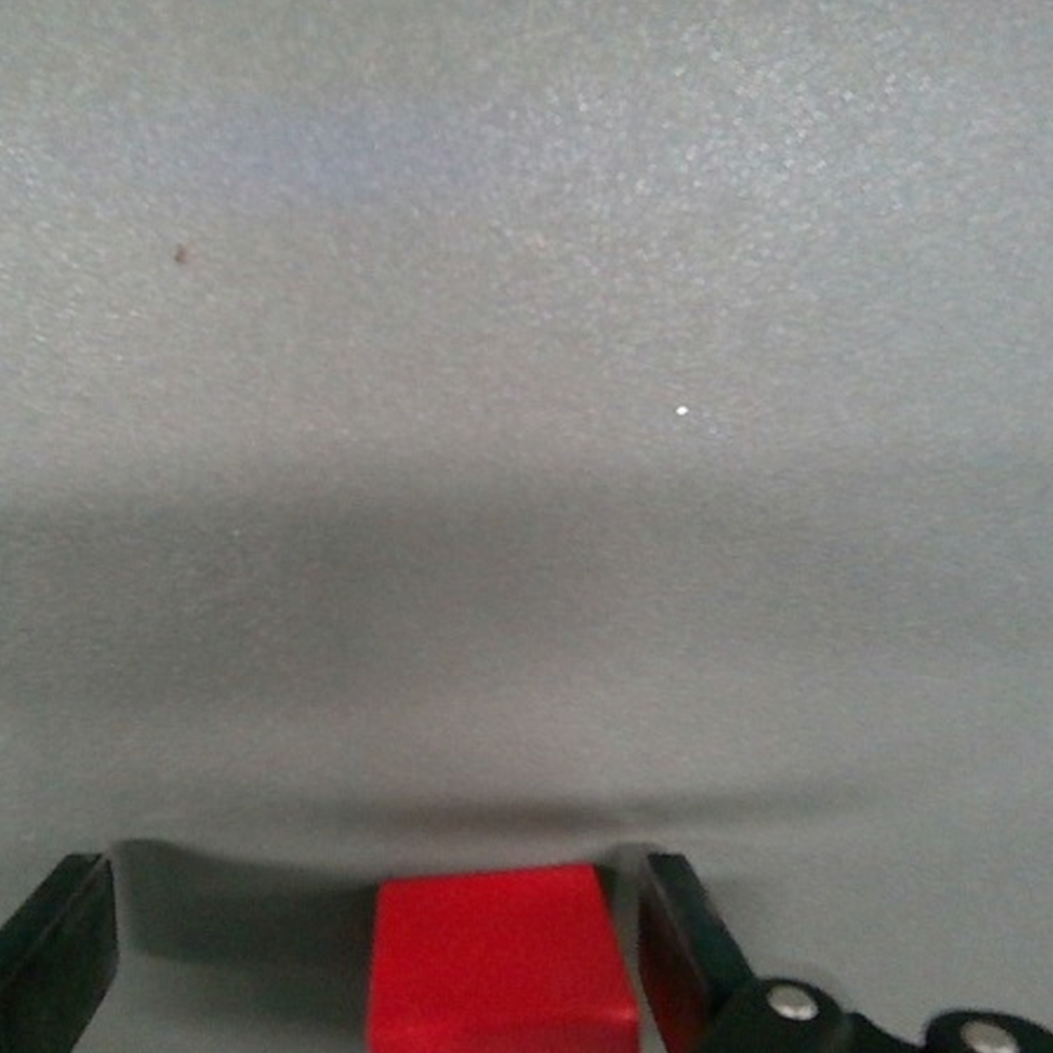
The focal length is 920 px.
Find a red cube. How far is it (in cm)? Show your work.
Pixel: (500, 999)
Edges: (368, 996), (637, 996)
Span in the image = 637 - 368 = 269 px
True span ~ 3.8 cm
Distance from the camera = focal length * true span / span in the image = 920 * 3.8 / 269 = 13.0 cm
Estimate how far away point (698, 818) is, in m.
0.150
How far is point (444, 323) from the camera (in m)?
0.135
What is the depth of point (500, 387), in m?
0.137
